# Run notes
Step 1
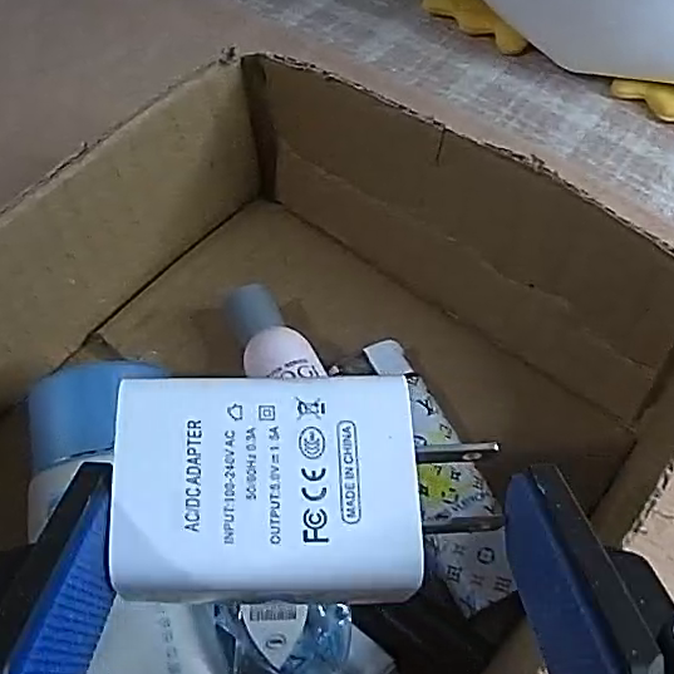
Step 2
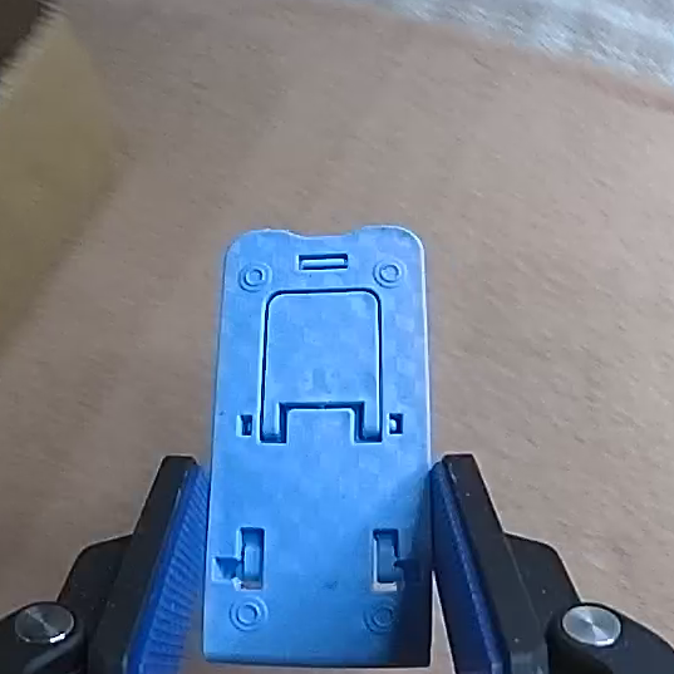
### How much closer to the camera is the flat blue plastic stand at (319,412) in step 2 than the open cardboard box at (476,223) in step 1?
3.5 inches

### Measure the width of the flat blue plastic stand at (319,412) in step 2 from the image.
1.4 inches

